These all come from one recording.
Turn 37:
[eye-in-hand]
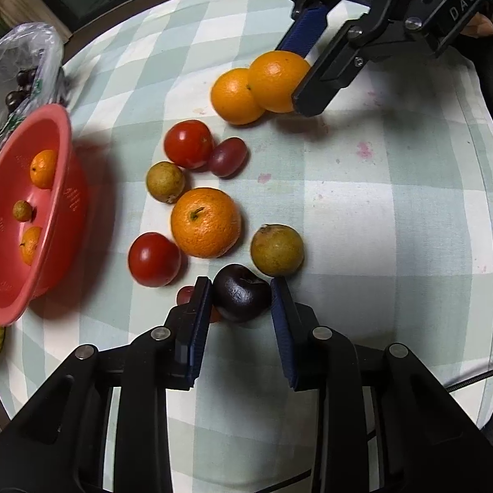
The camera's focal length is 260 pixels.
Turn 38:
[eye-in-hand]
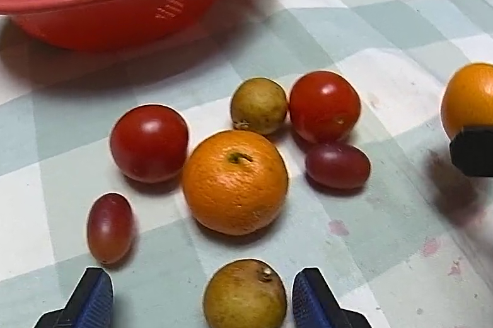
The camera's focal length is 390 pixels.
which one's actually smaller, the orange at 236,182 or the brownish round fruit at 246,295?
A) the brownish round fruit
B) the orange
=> A
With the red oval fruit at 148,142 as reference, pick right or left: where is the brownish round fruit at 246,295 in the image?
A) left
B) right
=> B
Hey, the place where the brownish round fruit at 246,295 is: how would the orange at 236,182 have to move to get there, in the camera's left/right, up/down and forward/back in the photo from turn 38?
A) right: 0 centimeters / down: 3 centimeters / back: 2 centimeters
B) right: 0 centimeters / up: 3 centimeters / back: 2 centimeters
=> A
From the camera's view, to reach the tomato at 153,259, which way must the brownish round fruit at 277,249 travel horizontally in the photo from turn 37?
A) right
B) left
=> B
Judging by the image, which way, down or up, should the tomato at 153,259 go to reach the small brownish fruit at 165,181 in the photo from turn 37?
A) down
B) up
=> B
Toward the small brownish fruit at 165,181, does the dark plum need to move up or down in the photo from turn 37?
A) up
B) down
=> A
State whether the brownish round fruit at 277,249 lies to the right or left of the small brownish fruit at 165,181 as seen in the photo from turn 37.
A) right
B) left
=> A
